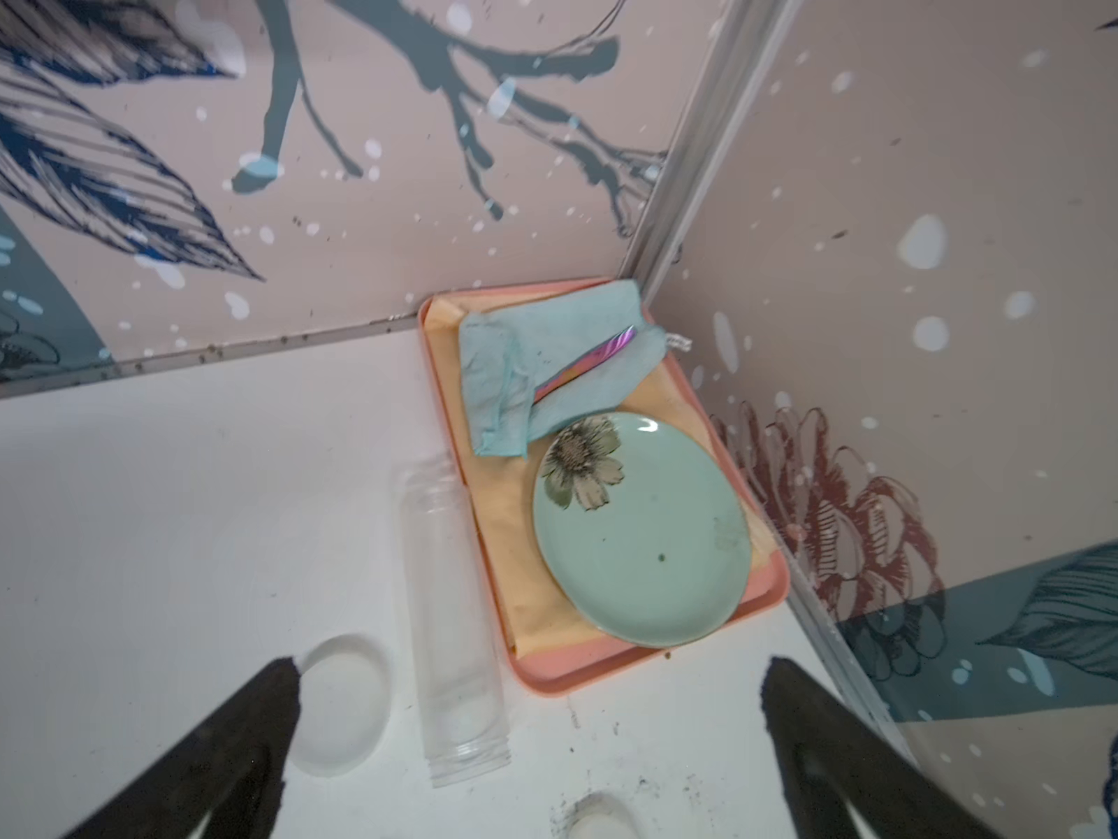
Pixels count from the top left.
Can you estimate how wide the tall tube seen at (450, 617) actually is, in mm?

61 mm.

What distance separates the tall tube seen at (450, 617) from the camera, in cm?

36.4 cm.

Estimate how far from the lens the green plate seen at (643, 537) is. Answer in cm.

41.4 cm.

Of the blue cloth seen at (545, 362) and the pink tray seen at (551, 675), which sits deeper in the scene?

The blue cloth.

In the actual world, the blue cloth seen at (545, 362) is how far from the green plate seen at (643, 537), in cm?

19.1 cm.

